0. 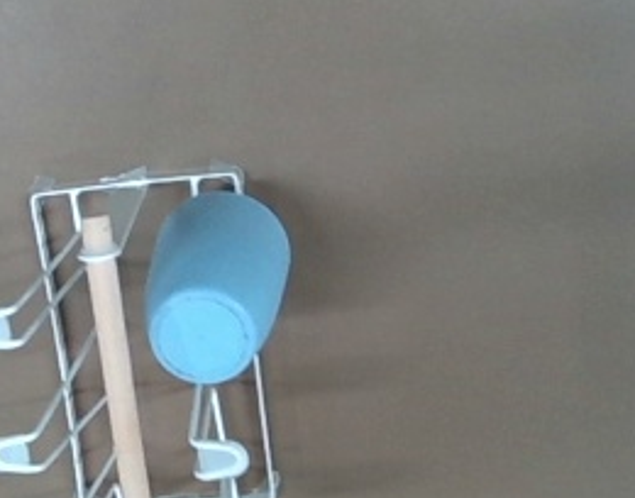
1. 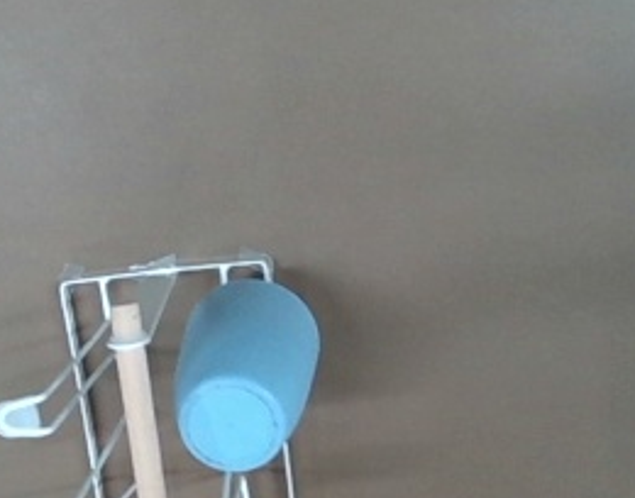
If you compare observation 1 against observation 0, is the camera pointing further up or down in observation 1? up
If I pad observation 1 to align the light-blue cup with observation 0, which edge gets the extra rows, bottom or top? bottom
